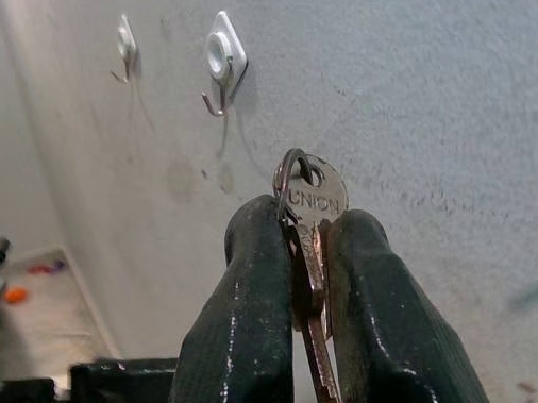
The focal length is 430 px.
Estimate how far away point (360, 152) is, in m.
0.216
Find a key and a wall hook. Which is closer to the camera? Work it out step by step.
Key: pixel (314, 197), depth ≈ 10.6 cm
Wall hook: pixel (224, 52), depth ≈ 28.5 cm
Depths: 10.6 < 28.5
Closer to the camera: key
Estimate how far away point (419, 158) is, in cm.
18.7
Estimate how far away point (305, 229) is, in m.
0.096
